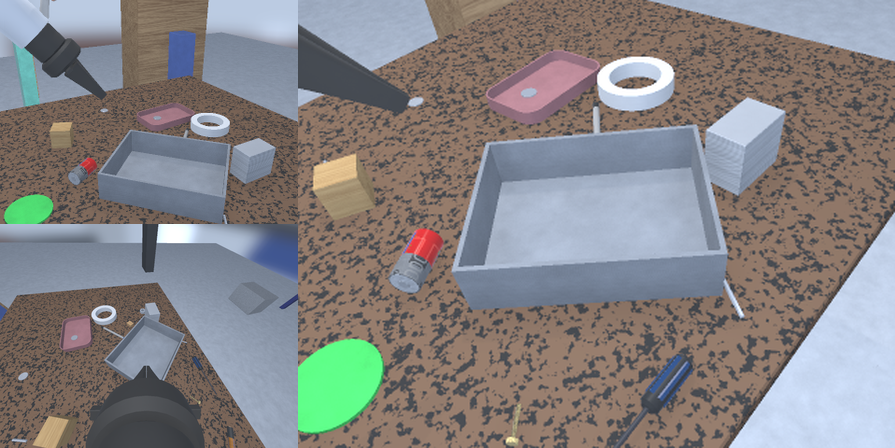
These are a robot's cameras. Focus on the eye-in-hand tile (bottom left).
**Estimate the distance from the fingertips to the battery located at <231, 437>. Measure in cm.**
32.8 cm.

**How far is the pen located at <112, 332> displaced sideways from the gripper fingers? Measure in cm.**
14.9 cm left.

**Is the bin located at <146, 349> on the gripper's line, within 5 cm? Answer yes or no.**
Yes.

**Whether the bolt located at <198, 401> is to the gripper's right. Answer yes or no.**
Yes.

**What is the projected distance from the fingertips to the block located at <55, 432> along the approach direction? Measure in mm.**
43 mm.

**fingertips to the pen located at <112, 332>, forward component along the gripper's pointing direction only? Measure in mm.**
286 mm.

